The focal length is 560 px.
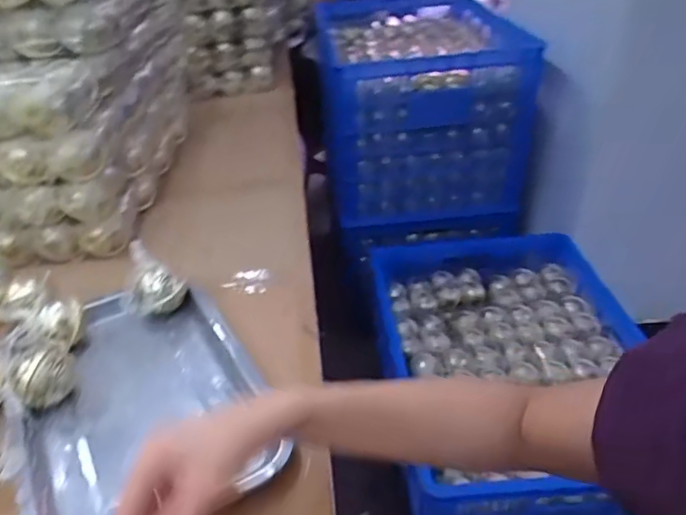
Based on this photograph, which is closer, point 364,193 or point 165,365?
point 165,365

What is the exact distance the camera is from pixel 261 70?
1219mm

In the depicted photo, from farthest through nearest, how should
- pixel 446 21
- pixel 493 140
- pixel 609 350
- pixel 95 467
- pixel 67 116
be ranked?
pixel 446 21 → pixel 493 140 → pixel 609 350 → pixel 67 116 → pixel 95 467

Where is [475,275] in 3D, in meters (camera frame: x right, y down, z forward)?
(0.323, 0.045, 1.406)

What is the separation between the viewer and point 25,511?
406mm

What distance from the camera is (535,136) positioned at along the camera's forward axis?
1611mm

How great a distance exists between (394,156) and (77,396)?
1059 mm

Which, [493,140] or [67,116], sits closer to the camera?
[67,116]

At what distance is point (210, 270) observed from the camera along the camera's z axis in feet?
2.354

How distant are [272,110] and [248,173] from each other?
333 millimetres

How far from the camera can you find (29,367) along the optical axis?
473 mm

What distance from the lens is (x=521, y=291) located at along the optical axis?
133.6cm

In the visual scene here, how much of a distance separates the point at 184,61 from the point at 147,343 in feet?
2.579

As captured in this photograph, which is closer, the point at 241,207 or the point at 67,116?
the point at 67,116

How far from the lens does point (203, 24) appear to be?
1.131 m

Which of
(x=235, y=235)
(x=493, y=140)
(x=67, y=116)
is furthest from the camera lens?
(x=493, y=140)

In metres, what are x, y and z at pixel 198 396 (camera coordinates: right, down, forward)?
(-0.133, 0.128, 0.502)

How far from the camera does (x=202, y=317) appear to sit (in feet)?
1.921

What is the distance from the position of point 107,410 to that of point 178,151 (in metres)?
0.589

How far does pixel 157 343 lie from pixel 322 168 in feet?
6.823

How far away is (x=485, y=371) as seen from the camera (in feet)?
3.721

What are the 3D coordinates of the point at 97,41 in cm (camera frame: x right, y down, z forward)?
(-30.0, -26.3, 68.0)

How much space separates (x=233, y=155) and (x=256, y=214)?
0.657 feet
